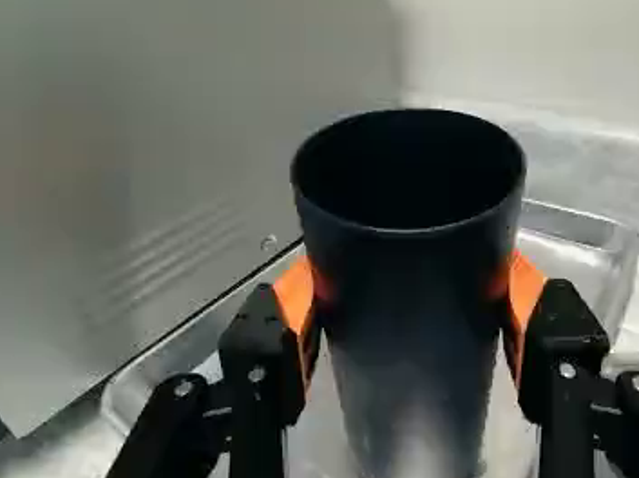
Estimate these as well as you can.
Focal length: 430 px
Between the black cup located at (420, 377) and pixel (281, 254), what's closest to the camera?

The black cup located at (420, 377)

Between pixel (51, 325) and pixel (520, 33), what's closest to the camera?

Pixel (51, 325)

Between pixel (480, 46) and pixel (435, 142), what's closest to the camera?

Pixel (435, 142)

